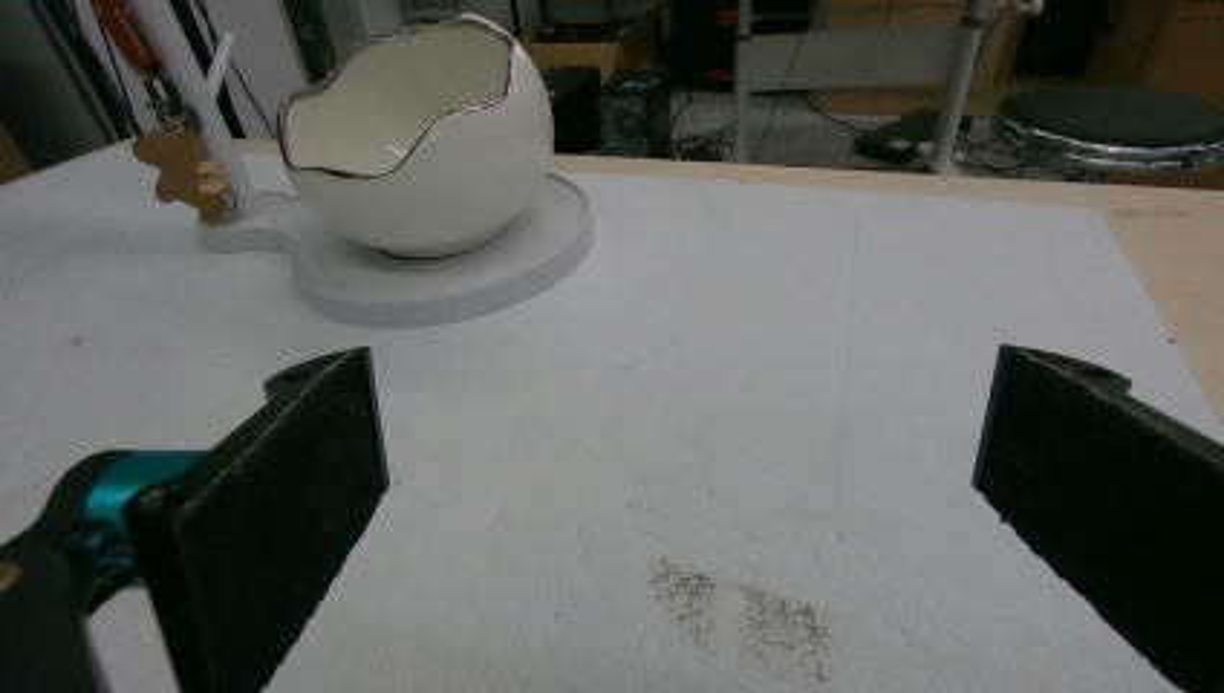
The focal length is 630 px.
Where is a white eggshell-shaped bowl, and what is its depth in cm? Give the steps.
Location: (411, 203)
Edges: (295, 185), (547, 101)
Size in the image = √((547 - 295)² + (185 - 101)²) = 266 px
True size ≈ 12.5 cm
Distance from the camera = focal length · true size / size in the image = 630 · 12.5 / 266 = 29.6 cm
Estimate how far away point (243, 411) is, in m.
0.261
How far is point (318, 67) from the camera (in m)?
2.196
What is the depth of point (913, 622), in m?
0.168
